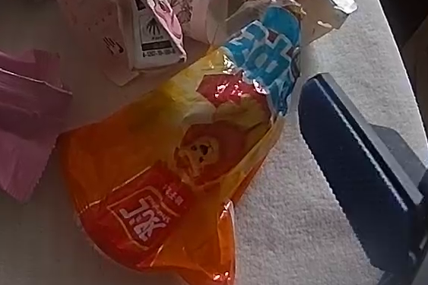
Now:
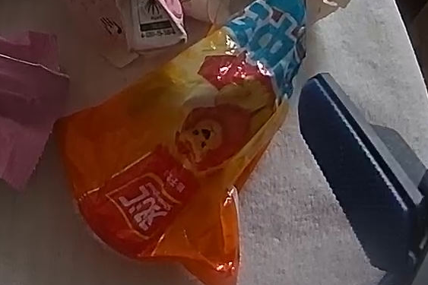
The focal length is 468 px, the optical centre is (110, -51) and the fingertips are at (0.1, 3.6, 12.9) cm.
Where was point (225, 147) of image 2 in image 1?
[222, 162]
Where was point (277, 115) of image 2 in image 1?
[272, 131]
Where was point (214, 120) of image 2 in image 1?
[211, 136]
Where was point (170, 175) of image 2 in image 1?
[169, 188]
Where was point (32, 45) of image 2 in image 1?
[36, 63]
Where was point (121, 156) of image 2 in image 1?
[121, 170]
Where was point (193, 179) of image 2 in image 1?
[191, 193]
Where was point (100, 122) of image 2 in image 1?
[102, 138]
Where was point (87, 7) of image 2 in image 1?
[90, 27]
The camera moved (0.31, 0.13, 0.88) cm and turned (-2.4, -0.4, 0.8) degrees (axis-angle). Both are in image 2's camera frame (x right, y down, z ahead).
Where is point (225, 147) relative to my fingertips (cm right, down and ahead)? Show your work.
Match in image 1: (222, 162)
Lens distortion: too large to triangulate
Depth by eye ≈ 17.8 cm
Right of the camera ≈ 4.8 cm
Down from the camera ≈ 8.2 cm
Offset = (right, down, depth) - fingertips = (4.8, 8.2, 17.8) - (0.1, 3.6, 12.9) = (4.7, 4.6, 4.9) cm
Between the fingers? no
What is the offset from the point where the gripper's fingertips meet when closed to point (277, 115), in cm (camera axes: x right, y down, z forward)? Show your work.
Match in image 1: (272, 131)
Lens distortion: too large to triangulate
Depth by eye ≈ 18.3 cm
Right of the camera ≈ 7.2 cm
Down from the camera ≈ 7.1 cm
Offset = (right, down, depth) - fingertips = (7.2, 7.1, 18.3) - (0.1, 3.6, 12.9) = (7.1, 3.5, 5.4) cm
Between the fingers? no
